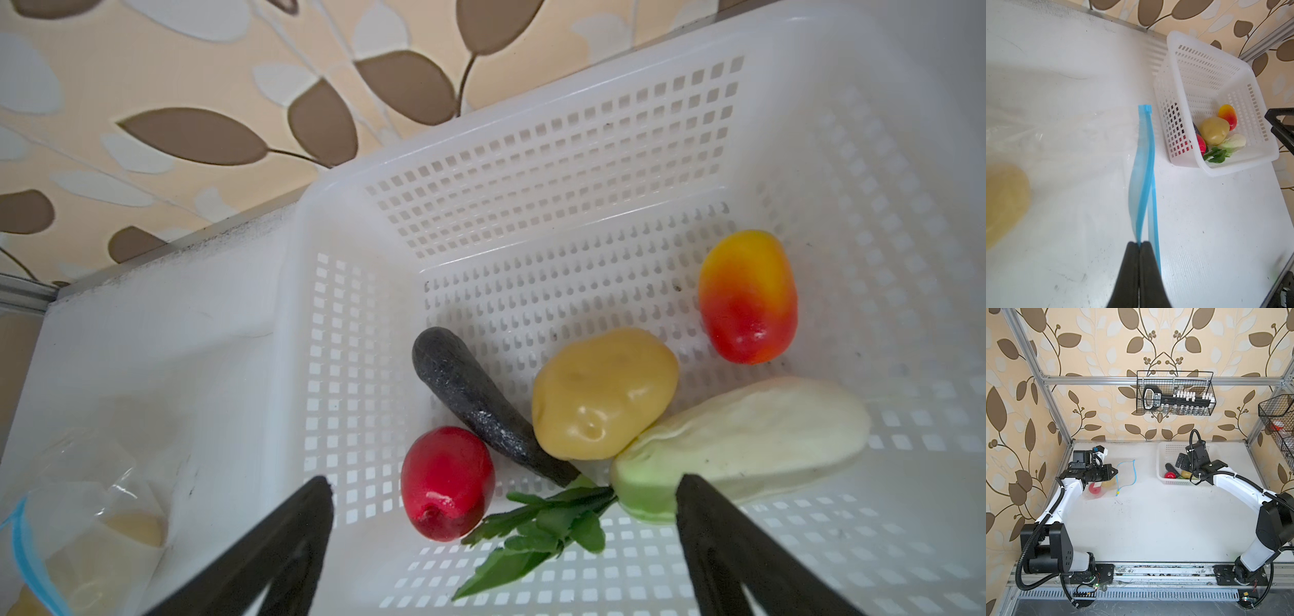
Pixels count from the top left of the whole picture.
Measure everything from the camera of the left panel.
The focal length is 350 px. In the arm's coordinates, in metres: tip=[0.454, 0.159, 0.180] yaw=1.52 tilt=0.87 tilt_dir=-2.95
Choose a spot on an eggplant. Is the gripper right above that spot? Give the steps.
Eggplant: at (475, 399)
Spot straight below the gripper: (563, 467)
Gap right in the image ≈ -0.054 m
Gap up in the image ≈ 0.039 m
Image right, in the arm's axes = (cos(yaw), sin(yaw)) = (cos(1.52), sin(1.52)) = (0.051, 0.999)
Image up, in the arm's axes = (-sin(yaw), cos(yaw)) = (-0.999, 0.051)
Move = gap right × image right + gap up × image up = -0.054 × (0.051, 0.999) + 0.039 × (-0.999, 0.051) = (-0.042, -0.052) m
Goal = tip + move = (0.454, 0.159) + (-0.042, -0.052) = (0.412, 0.107) m
Distance to move = √((-0.042)² + (-0.052)²) = 0.067 m
Lined up (within 0.02 m)? 0.067 ≥ 0.02, so no
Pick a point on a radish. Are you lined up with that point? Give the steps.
Radish: at (748, 431)
Spot straight below the gripper: (563, 467)
Gap right in the image ≈ 0.097 m
Gap up in the image ≈ 0.017 m
Image right, in the arm's axes = (cos(yaw), sin(yaw)) = (cos(1.52), sin(1.52)) = (0.051, 0.999)
Image up, in the arm's axes = (-sin(yaw), cos(yaw)) = (-0.999, 0.051)
Move = gap right × image right + gap up × image up = 0.097 × (0.051, 0.999) + 0.017 × (-0.999, 0.051) = (-0.012, 0.098) m
Goal = tip + move = (0.454, 0.159) + (-0.012, 0.098) = (0.442, 0.257) m
Distance to move = √((-0.012)² + 0.098²) = 0.099 m
Lined up (within 0.02 m)? 0.099 ≥ 0.02, so no
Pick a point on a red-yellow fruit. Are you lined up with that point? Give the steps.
Red-yellow fruit: at (748, 298)
Spot straight below the gripper: (563, 467)
Gap right in the image ≈ 0.113 m
Gap up in the image ≈ 0.085 m
Image right, in the arm's axes = (cos(yaw), sin(yaw)) = (cos(1.52), sin(1.52)) = (0.051, 0.999)
Image up, in the arm's axes = (-sin(yaw), cos(yaw)) = (-0.999, 0.051)
Move = gap right × image right + gap up × image up = 0.113 × (0.051, 0.999) + 0.085 × (-0.999, 0.051) = (-0.079, 0.117) m
Goal = tip + move = (0.454, 0.159) + (-0.079, 0.117) = (0.375, 0.276) m
Distance to move = √((-0.079)² + 0.117²) = 0.141 m
Lined up (within 0.02 m)? 0.141 ≥ 0.02, so no
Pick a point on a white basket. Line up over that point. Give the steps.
White basket: at (560, 159)
Spot straight below the gripper: (563, 467)
Gap right in the image ≈ 0.016 m
Gap up in the image ≈ 0.185 m
Image right, in the arm's axes = (cos(yaw), sin(yaw)) = (cos(1.52), sin(1.52)) = (0.051, 0.999)
Image up, in the arm's axes = (-sin(yaw), cos(yaw)) = (-0.999, 0.051)
Move = gap right × image right + gap up × image up = 0.016 × (0.051, 0.999) + 0.185 × (-0.999, 0.051) = (-0.184, 0.025) m
Goal = tip + move = (0.454, 0.159) + (-0.184, 0.025) = (0.270, 0.184) m
Distance to move = √((-0.184)² + 0.025²) = 0.186 m
Lined up before the move (within 0.02 m)? 0.186 ≥ 0.02, so no
